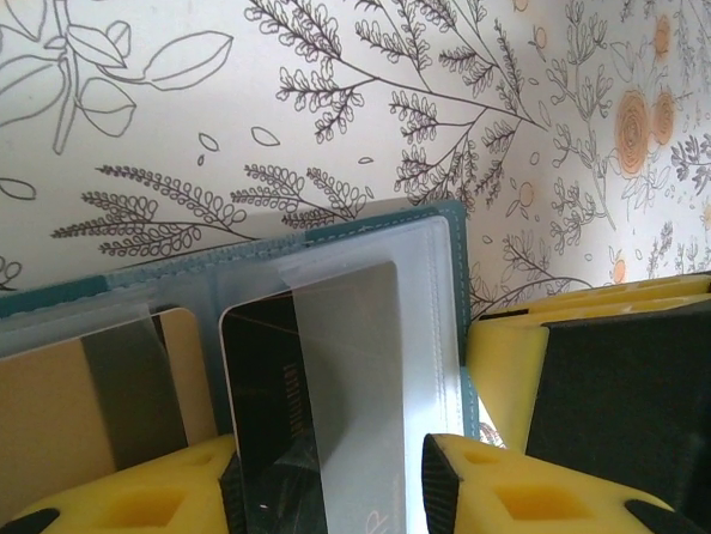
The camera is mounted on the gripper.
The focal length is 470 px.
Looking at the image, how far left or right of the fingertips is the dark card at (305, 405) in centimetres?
0.7 cm to the left

